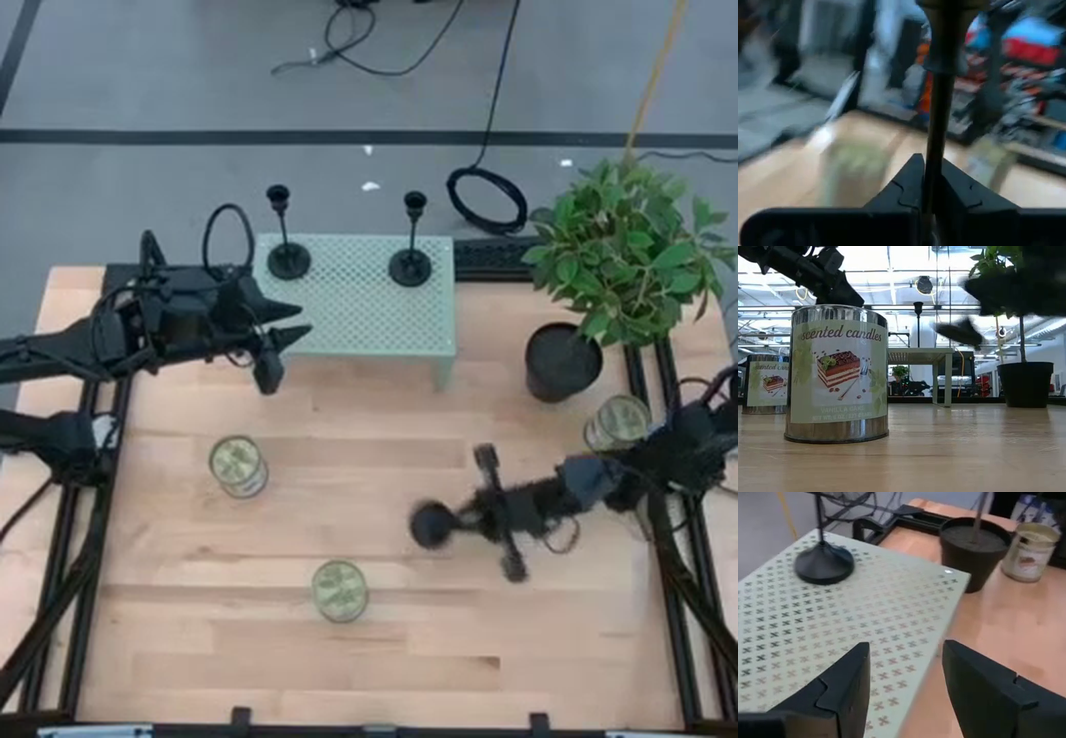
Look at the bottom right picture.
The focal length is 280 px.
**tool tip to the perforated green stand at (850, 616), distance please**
157mm

